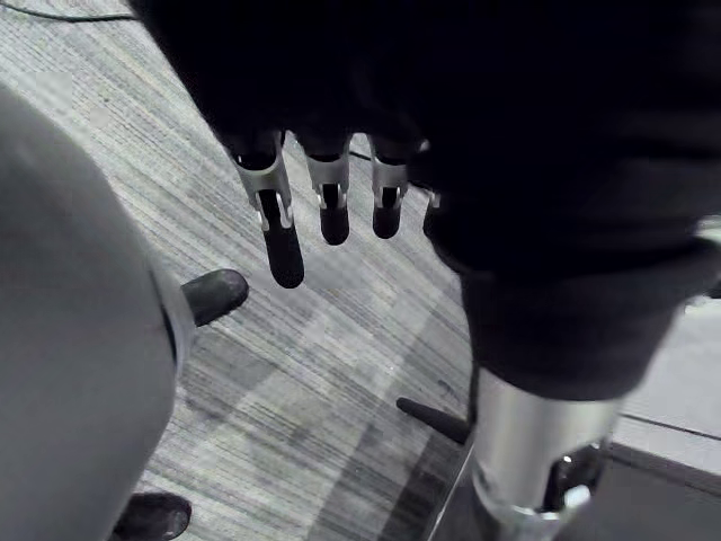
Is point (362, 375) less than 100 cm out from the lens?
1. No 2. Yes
2. Yes

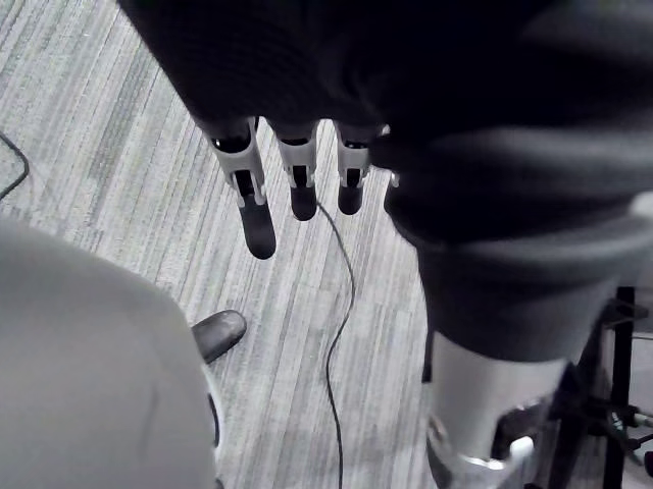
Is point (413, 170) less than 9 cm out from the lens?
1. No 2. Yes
2. Yes

